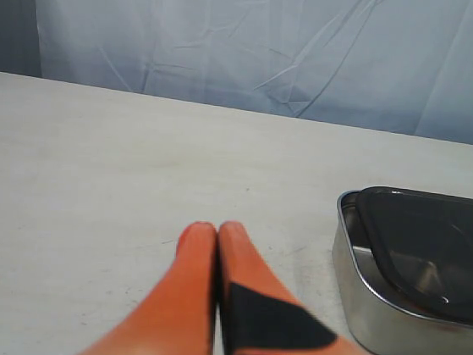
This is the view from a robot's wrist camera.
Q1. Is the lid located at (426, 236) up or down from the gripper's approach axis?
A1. The gripper should go down.

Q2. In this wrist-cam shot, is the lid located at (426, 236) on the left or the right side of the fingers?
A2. Right!

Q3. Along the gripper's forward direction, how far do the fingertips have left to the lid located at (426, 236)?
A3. Around 0.212 m to go.

